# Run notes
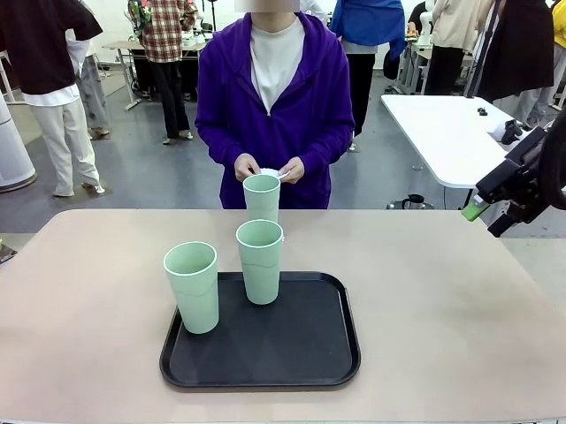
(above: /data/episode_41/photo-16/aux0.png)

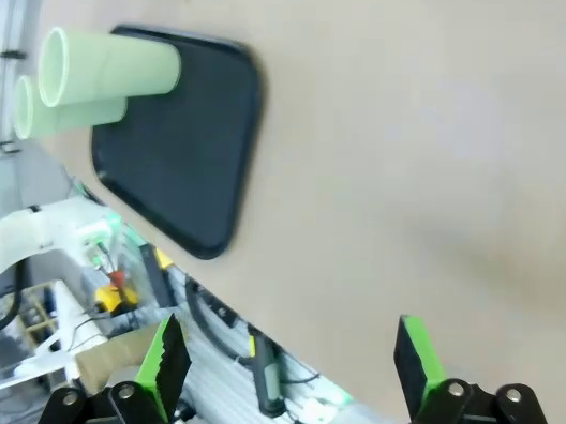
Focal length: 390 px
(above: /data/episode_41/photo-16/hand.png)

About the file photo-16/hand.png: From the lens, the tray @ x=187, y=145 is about 46.0 cm away.
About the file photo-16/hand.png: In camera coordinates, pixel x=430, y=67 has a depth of 28.4 cm.
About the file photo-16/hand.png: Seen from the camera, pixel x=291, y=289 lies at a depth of 41.6 cm.
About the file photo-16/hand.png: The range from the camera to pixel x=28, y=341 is 253.5 cm.
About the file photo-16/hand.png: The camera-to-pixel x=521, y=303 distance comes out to 27.1 cm.
